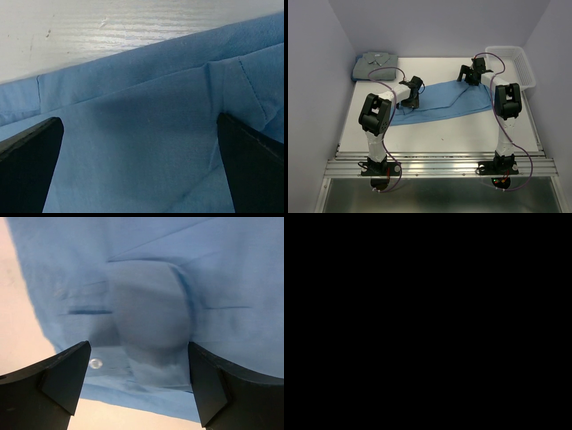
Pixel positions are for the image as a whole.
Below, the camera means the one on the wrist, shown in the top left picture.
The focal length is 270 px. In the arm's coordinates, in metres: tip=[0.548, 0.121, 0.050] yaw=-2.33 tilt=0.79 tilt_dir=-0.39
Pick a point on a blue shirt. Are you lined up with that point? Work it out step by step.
Blue shirt: at (155, 126)
Going straight down, the gripper lands at: (151, 114)
Error right in the image ≈ 0.003 m
Error up in the image ≈ -0.009 m
Image right, in the arm's axes = (cos(yaw), sin(yaw)) = (cos(-2.33), sin(-2.33)) = (-0.688, -0.725)
Image up, in the arm's axes = (-sin(yaw), cos(yaw)) = (0.725, -0.688)
Move = error right · image right + error up · image up = 0.003 · (-0.688, -0.725) + (-0.009) · (0.725, -0.688) = (-0.009, 0.004) m
New position = tip + move = (0.548, 0.121) + (-0.009, 0.004) = (0.539, 0.125) m
Length of the move = √((-0.009)² + 0.004²) = 0.010 m
Lined up (within 0.02 m)? 0.010 < 0.02, so yes
